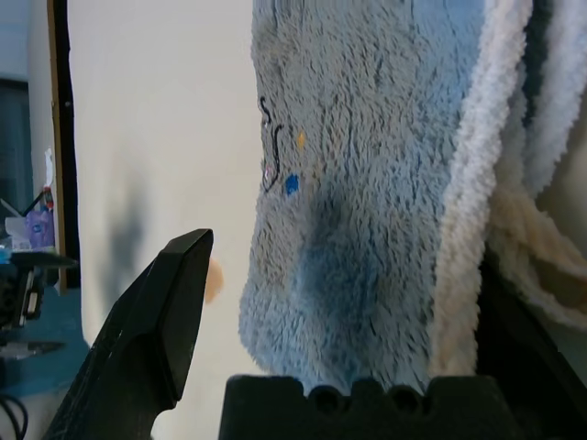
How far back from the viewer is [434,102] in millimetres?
94

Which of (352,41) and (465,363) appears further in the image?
(352,41)

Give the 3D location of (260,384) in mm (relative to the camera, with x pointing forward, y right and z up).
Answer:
(61, -5, -28)

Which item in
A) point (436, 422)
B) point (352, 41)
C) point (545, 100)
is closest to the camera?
point (436, 422)

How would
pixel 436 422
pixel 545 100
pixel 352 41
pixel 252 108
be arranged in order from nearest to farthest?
1. pixel 436 422
2. pixel 545 100
3. pixel 352 41
4. pixel 252 108

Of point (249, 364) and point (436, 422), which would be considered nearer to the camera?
point (436, 422)

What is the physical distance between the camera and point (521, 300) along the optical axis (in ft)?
0.268

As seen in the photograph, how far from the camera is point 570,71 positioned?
0.075 m

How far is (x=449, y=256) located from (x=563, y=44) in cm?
5.1

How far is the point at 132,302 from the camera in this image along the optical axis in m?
0.084

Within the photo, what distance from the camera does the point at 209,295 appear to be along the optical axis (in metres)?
0.260

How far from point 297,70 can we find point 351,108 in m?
0.033

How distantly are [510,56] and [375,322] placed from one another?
7.3 centimetres

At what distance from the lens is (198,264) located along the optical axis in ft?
0.341

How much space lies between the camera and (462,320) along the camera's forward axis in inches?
3.18

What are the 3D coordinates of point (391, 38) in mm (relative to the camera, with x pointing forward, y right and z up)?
(103, 29, 52)

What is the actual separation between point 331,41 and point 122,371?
113mm

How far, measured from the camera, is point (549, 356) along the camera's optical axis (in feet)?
0.226

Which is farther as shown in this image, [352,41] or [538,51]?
[352,41]

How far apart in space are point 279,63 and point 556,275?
0.116 m

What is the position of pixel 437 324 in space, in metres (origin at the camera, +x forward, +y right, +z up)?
(0.083, 0.035, -0.025)

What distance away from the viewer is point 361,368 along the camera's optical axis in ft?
0.343
